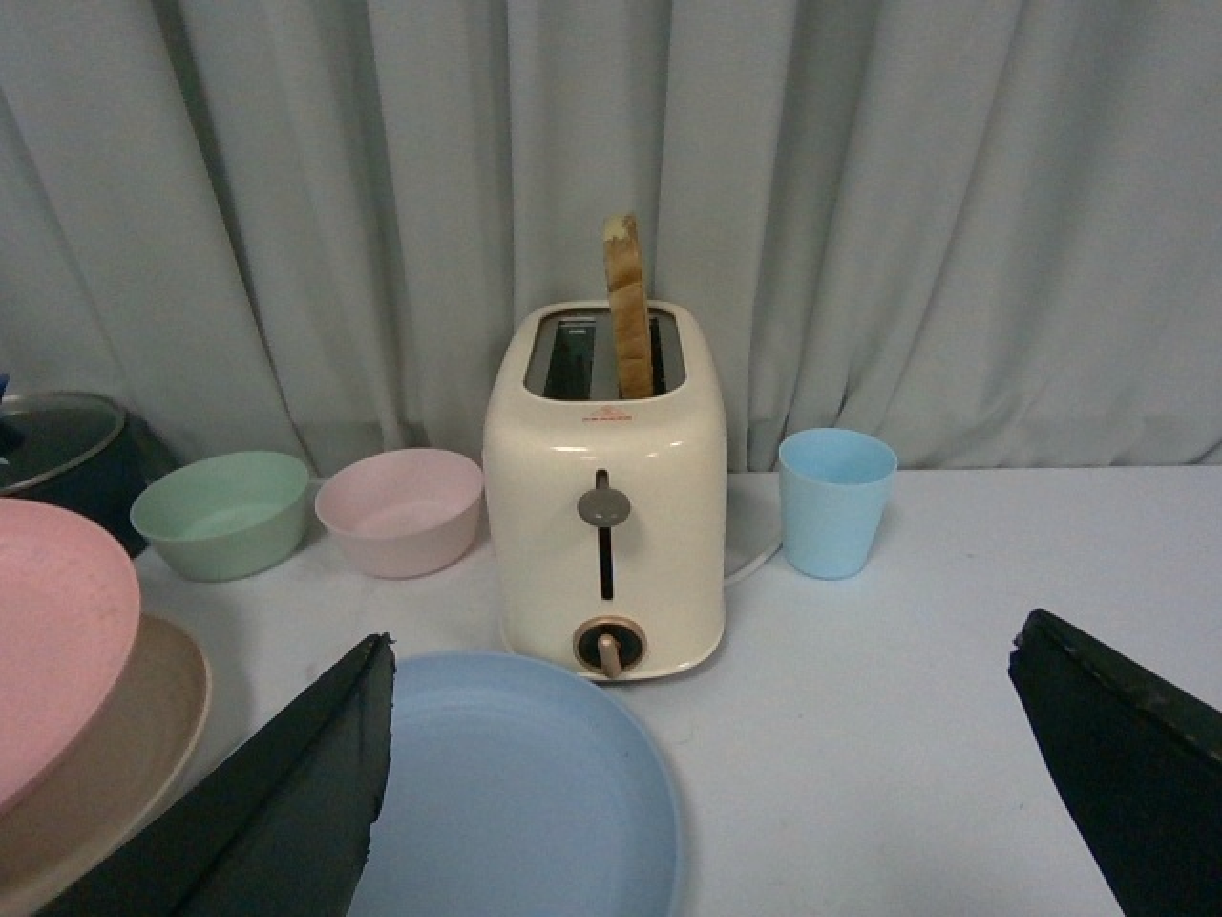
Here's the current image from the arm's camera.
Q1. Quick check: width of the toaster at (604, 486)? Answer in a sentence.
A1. To fit around the toaster at (604, 486), the fingers should spread 12.2 centimeters.

